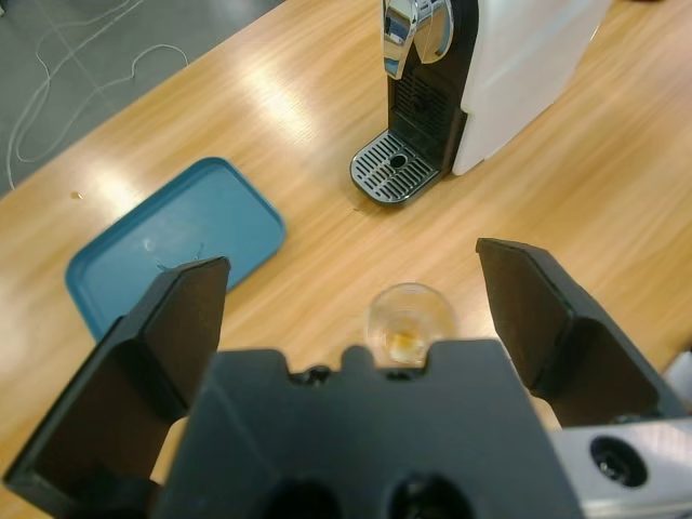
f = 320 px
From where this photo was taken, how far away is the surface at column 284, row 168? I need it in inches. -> It's roughly 15.9 inches from the lens.
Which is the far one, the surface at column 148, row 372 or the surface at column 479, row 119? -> Farther: the surface at column 479, row 119
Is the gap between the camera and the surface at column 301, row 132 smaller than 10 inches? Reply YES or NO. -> NO.
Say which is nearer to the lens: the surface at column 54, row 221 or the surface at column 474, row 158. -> The surface at column 474, row 158 is closer to the camera.
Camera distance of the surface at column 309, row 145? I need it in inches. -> About 16.2 inches.
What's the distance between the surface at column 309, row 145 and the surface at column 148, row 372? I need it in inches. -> They're about 15.3 inches apart.
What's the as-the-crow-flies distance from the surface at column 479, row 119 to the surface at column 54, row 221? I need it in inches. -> About 20.7 inches apart.
